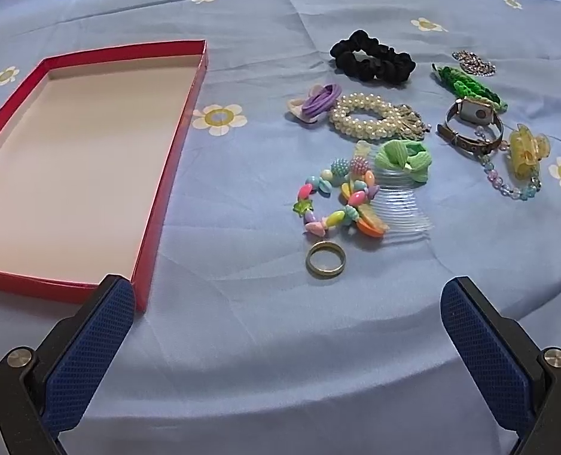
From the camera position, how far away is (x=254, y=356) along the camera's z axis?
0.19 m

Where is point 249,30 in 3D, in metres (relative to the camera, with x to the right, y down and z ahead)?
(-0.040, -0.238, 0.402)

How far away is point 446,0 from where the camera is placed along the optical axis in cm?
49.0

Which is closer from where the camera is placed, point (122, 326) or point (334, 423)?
point (122, 326)

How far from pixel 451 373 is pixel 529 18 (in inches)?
25.88

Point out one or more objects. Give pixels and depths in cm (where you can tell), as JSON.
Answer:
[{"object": "green bow hair tie", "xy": [403, 159]}, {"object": "pale blue bead bracelet", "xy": [511, 190]}, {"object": "clear hair comb", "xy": [403, 212]}, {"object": "purple hair clip", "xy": [313, 100], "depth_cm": 30.4}, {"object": "shallow red box", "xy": [162, 170]}, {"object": "multicoloured bead bracelet", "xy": [334, 207]}]

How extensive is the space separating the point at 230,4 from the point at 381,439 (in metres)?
0.52

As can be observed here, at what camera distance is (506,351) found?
0.07 metres

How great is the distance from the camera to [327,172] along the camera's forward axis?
25.8 centimetres

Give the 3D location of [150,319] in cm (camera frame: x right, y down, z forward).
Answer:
(-7.3, 5.4, 19.7)

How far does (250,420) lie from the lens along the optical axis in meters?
0.17

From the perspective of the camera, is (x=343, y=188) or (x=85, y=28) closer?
(x=343, y=188)

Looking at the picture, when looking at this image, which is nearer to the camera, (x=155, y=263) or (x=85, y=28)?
(x=155, y=263)

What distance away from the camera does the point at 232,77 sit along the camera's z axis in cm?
34.7

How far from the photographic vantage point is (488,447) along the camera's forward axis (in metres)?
0.15

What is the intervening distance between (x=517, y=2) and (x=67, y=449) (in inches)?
35.59

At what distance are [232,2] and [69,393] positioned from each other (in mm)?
522

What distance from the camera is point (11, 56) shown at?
1.293 ft
